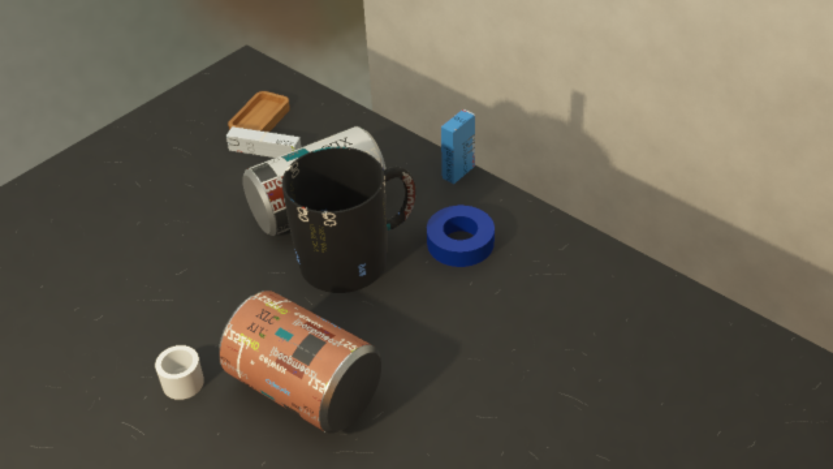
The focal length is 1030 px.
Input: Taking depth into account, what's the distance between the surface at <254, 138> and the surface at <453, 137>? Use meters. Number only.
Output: 0.211
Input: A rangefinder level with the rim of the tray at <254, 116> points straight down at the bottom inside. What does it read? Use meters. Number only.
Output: 0.008
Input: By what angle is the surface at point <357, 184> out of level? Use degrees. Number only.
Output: 89
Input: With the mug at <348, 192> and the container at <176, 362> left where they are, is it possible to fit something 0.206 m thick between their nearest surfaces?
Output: No.
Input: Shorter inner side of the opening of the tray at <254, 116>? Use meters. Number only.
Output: 0.031
